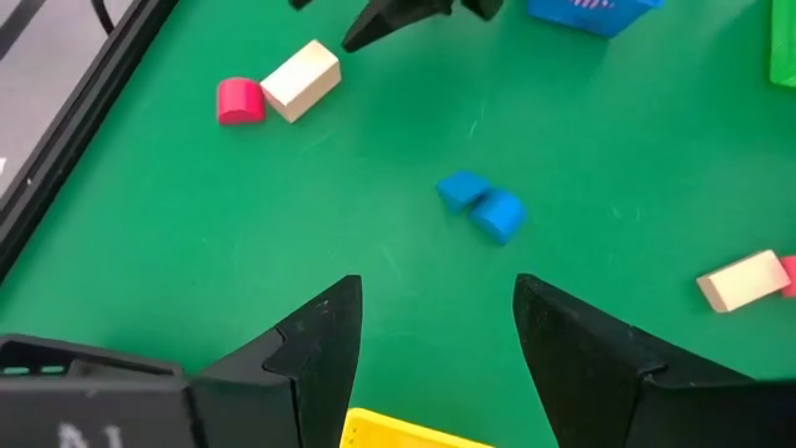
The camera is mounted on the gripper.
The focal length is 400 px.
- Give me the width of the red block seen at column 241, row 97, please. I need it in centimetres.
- 3.6 centimetres, roughly.
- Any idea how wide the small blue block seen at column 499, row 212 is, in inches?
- It's about 1.4 inches across.
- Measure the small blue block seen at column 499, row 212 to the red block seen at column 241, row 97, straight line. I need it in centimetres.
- roughly 22.3 centimetres
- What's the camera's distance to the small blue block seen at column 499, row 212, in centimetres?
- Depth: 30.9 centimetres.
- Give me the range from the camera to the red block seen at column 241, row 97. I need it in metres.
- 0.321 metres, roughly.
